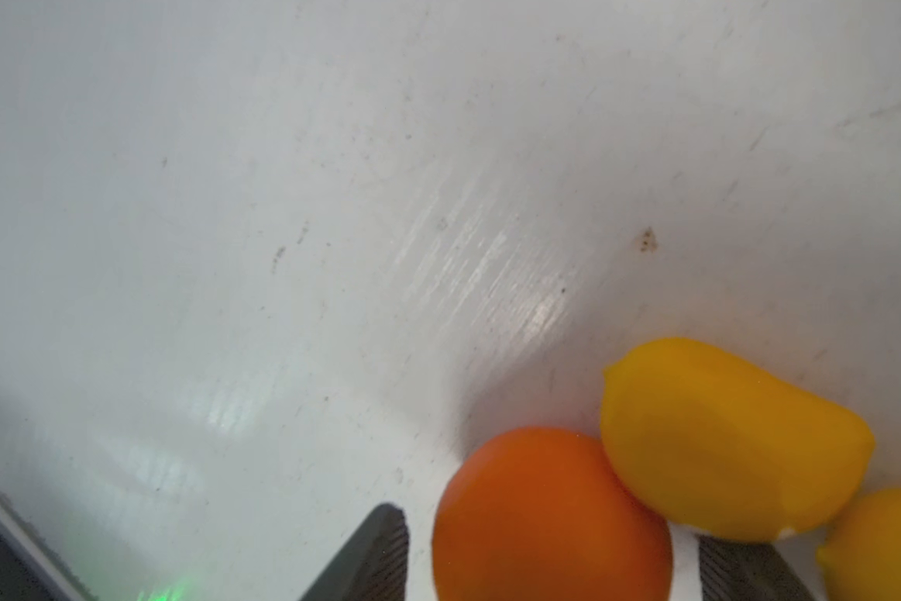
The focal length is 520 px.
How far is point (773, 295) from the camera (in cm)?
8.3
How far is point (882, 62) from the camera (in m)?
0.074
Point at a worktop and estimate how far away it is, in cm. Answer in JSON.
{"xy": [471, 75], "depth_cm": 9.4}
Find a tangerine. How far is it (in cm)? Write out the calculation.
Position in the image: (549, 568)
Endpoints: (431, 555), (672, 555)
Size in pixels = 672 - 431 = 241 px
True size ≈ 4.1 cm
Distance from the camera = focal length × true size / size in pixels = 520 × 4.1 / 241 = 8.8 cm
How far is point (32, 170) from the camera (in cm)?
14.1
